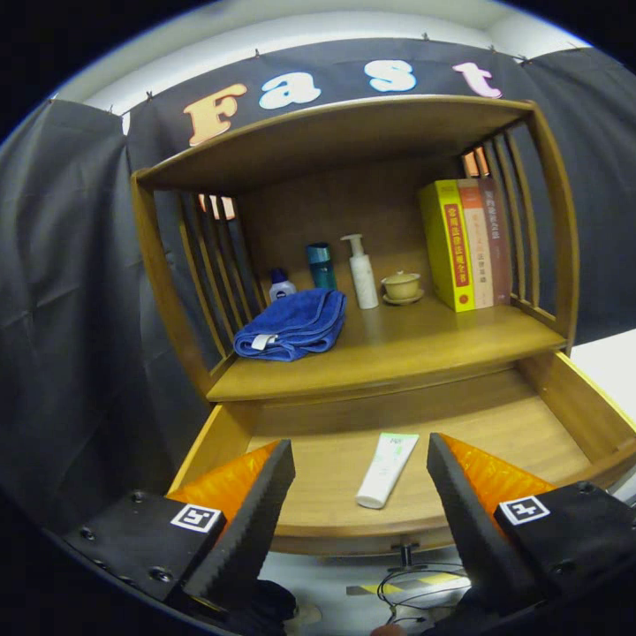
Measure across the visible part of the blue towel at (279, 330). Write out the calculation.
Physical span: about 20.7 cm
Opposite edges: (234, 344), (344, 311)
Span in the image = sqrt((344 - 234)^2 + (344 - 311)^2) = 115 px
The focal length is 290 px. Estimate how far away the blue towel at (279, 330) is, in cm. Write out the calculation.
Depth = focal length * physical span / span in the image = 290 * 20.7 / 115 = 52.2 cm
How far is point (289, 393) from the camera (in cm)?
38.8
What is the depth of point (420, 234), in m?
0.643
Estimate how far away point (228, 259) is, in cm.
56.3
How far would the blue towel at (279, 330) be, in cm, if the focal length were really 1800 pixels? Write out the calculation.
Depth = focal length * physical span / span in the image = 1800 * 20.7 / 115 = 324.0 cm
